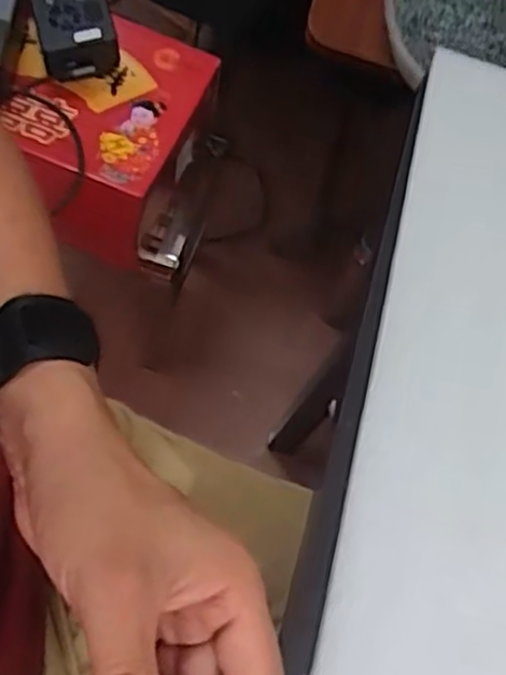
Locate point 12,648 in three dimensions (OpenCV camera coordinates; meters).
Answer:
(-0.121, 0.156, 0.398)

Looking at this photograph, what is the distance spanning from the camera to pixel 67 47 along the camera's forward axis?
30.56 inches

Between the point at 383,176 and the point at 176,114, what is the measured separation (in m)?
0.427

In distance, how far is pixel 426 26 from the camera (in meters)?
0.787

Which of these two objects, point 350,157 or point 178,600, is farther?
point 350,157

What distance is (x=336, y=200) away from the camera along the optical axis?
1198 mm

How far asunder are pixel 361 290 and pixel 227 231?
0.810ft

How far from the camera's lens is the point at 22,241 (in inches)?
14.38

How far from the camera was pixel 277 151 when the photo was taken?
3.990 feet

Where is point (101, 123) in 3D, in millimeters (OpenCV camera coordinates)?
(-153, -217, 791)

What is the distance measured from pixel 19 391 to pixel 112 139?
1.682ft

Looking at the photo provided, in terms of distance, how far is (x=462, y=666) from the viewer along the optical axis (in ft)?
1.120

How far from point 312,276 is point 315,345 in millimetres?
116

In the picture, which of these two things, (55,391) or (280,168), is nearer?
(55,391)

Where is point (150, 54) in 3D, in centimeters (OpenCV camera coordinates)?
(-10.9, -30.0, 82.7)

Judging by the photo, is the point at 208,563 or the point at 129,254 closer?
the point at 208,563

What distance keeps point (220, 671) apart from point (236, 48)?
3.243ft

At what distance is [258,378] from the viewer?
1.201m

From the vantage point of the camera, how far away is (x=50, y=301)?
34.4 centimetres

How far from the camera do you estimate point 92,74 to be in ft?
2.621

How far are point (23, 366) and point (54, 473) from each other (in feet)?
0.167

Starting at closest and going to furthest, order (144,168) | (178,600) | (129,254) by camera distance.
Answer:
(178,600)
(144,168)
(129,254)

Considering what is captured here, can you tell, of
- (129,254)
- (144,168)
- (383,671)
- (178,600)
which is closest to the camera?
(178,600)
